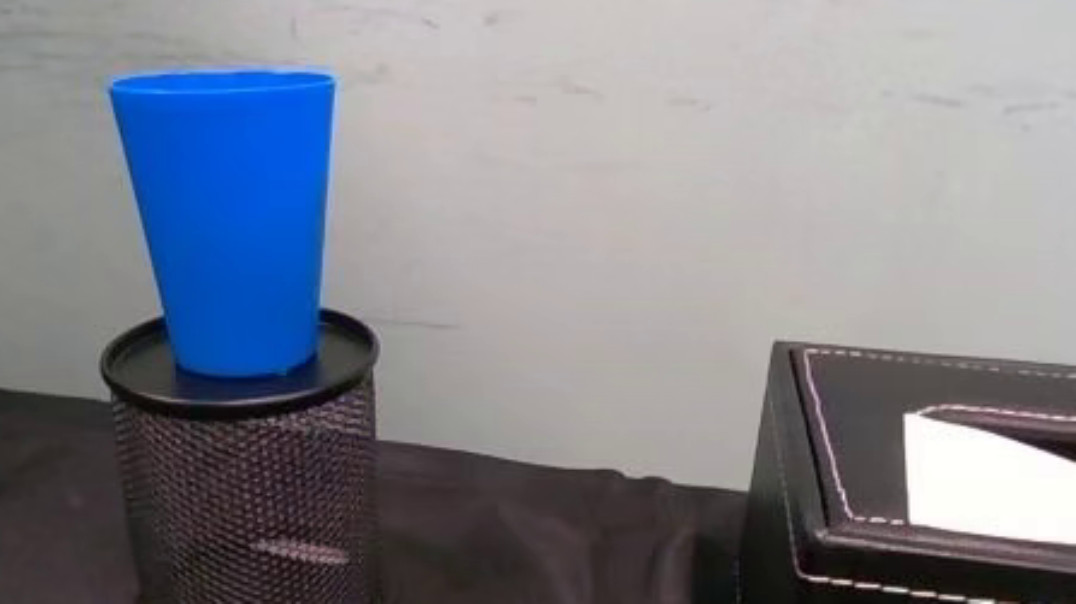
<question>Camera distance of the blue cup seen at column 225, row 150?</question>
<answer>Looking through the camera, the blue cup seen at column 225, row 150 is about 24.0 cm away.</answer>
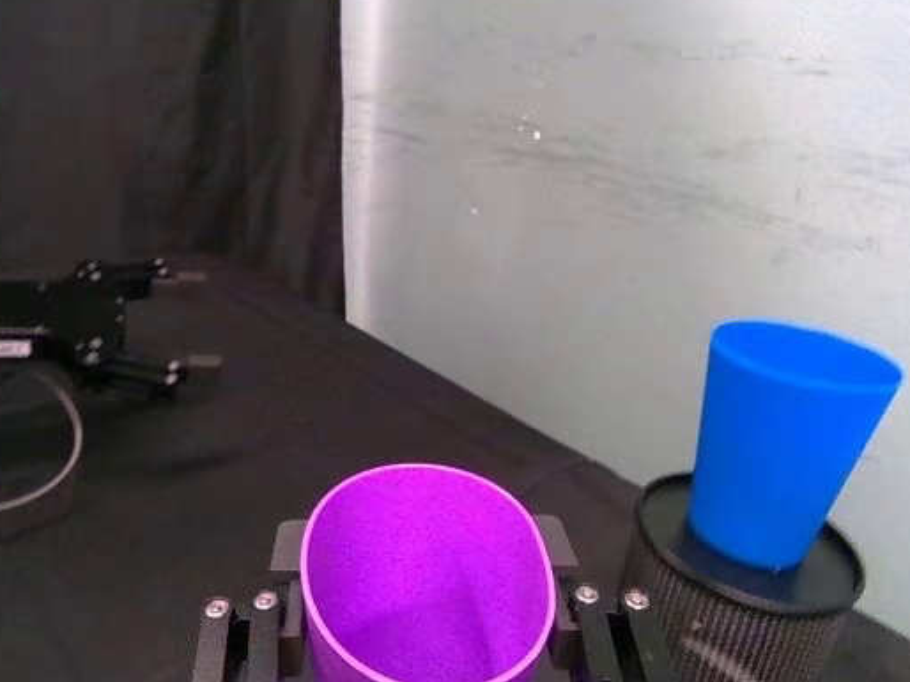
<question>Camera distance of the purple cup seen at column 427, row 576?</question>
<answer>Looking through the camera, the purple cup seen at column 427, row 576 is about 16.8 cm away.</answer>
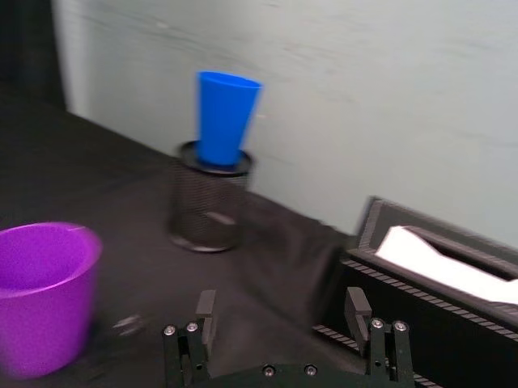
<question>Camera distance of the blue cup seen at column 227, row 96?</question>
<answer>Looking through the camera, the blue cup seen at column 227, row 96 is about 28.1 cm away.</answer>
